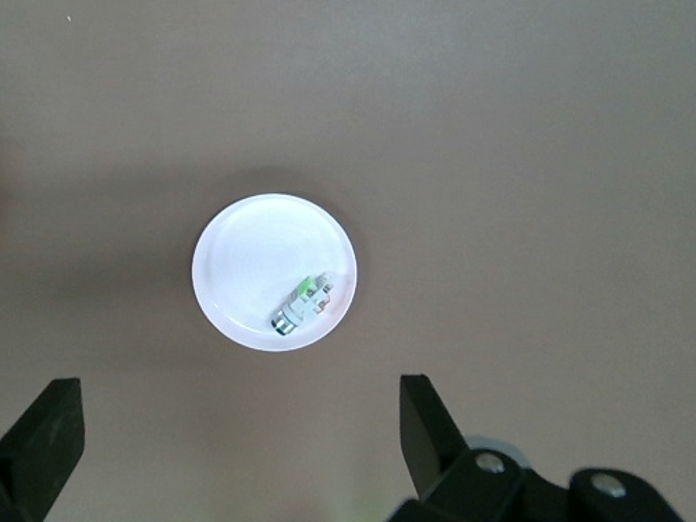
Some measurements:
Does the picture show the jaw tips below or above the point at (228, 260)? below
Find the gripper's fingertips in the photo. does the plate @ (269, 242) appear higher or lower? higher
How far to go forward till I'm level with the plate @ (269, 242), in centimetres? 44.4 centimeters
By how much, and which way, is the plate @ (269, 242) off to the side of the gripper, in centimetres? 0.6 centimeters right
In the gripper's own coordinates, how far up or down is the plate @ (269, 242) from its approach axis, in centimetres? 5.2 centimeters down
